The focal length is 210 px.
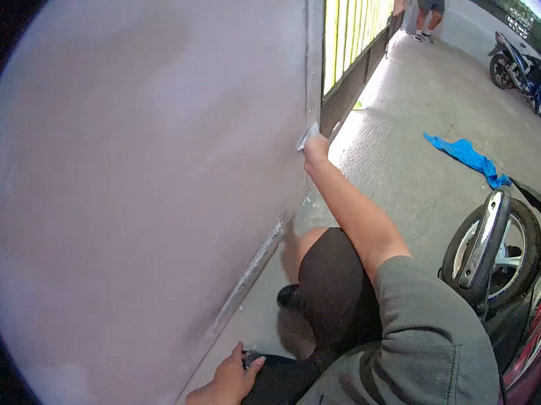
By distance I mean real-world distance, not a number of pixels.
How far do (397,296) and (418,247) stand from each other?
2.360 feet

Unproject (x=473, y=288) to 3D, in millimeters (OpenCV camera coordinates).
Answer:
(555, 243, 331)

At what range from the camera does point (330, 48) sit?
44.2cm

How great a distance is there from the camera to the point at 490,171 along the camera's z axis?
0.726 meters

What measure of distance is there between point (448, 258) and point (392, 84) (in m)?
1.232

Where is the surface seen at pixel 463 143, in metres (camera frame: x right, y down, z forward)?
(1.224, -0.396, 0.870)

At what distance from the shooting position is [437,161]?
85.1cm

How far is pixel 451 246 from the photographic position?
0.644m

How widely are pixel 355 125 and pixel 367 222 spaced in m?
0.844

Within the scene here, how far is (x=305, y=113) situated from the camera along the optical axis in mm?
474

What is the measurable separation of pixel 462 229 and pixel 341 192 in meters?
0.749

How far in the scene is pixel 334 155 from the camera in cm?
95.3

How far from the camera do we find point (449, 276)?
579 mm

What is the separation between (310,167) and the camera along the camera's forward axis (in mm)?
451

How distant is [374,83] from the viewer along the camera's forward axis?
112.6 centimetres

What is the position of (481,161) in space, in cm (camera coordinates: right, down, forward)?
(129.8, -26.9, 77.5)
